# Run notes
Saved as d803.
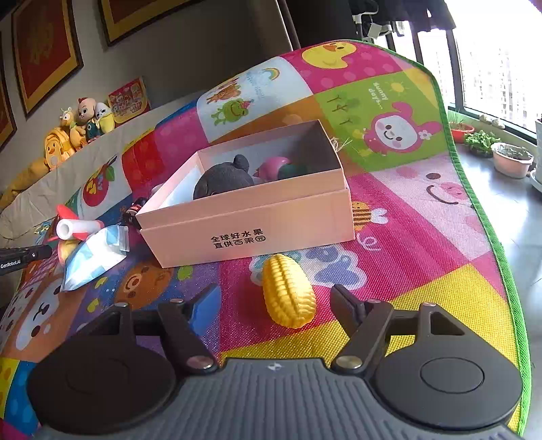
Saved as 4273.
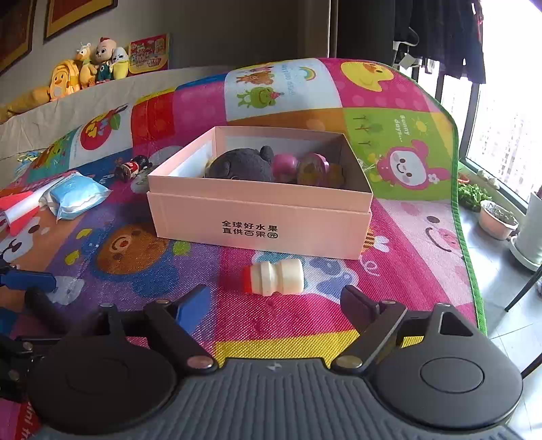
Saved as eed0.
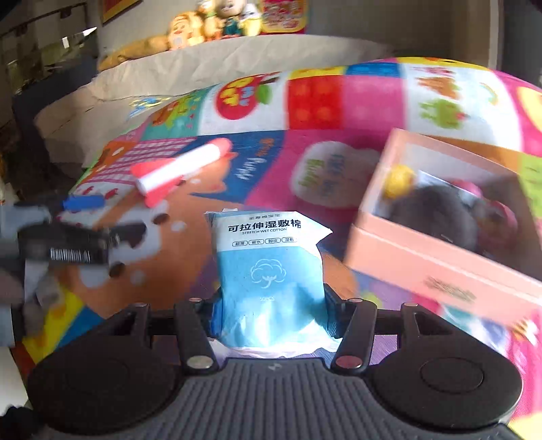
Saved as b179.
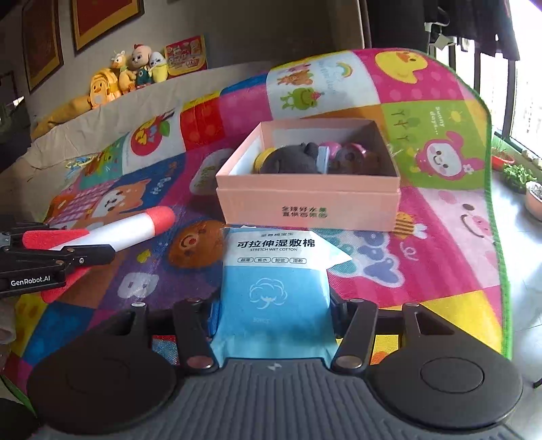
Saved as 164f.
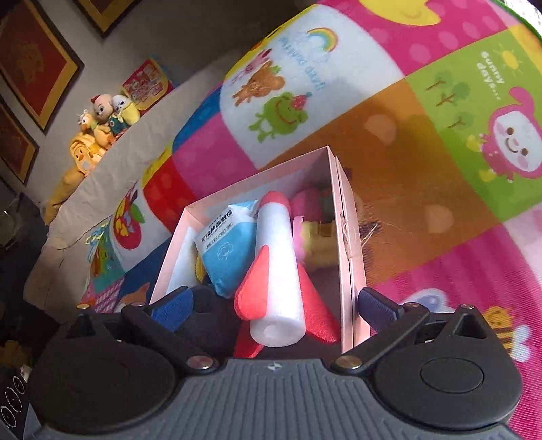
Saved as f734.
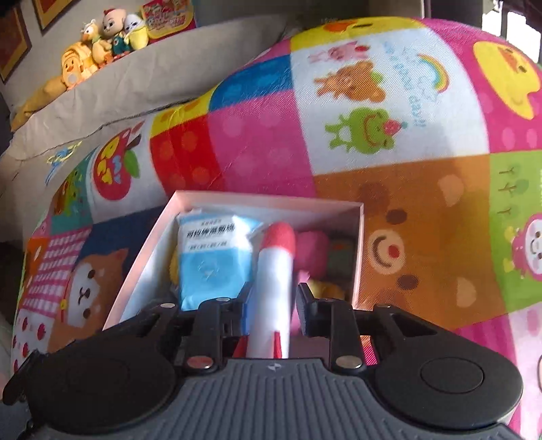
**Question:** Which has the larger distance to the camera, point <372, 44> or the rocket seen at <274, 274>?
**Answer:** point <372, 44>

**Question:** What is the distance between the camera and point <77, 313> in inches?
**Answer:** 10.5

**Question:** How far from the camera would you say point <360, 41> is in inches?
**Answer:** 9.4

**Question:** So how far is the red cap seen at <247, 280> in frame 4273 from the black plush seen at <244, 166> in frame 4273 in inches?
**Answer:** 4.3

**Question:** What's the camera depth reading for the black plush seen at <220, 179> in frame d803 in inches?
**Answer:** 9.3

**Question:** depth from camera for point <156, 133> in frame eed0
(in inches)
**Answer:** 21.1

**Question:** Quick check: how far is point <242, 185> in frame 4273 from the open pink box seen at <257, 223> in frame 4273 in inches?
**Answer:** 1.4

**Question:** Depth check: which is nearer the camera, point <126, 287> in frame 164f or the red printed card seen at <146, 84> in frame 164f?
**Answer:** point <126, 287> in frame 164f

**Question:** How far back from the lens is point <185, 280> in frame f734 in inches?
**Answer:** 7.7

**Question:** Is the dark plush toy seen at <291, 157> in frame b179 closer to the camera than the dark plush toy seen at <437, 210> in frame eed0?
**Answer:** nope

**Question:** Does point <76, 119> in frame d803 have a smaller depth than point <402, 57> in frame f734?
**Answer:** nope

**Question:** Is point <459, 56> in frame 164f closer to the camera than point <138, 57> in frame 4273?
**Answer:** yep

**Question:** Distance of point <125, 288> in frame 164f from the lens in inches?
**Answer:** 17.3

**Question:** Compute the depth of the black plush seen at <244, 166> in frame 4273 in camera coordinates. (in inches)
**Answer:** 9.1

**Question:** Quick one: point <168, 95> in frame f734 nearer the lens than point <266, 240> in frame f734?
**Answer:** nope

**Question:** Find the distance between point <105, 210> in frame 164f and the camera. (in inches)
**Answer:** 51.0

